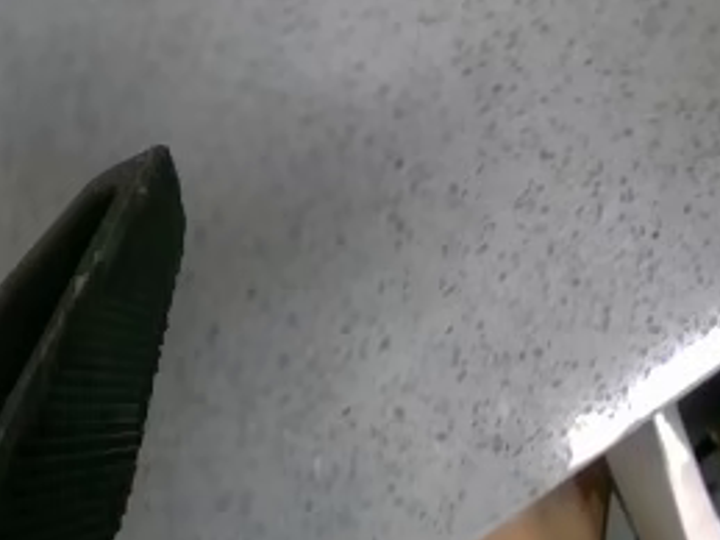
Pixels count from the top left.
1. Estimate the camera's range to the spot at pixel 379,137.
approximately 36.1 centimetres
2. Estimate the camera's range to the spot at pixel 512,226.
approximately 35.6 centimetres
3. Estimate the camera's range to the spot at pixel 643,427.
approximately 36.1 centimetres
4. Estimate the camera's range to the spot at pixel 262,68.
approximately 36.6 centimetres
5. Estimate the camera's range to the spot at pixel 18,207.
approximately 37.6 centimetres
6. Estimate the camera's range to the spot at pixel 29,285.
approximately 9.3 centimetres
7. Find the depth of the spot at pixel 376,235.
approximately 36.1 centimetres
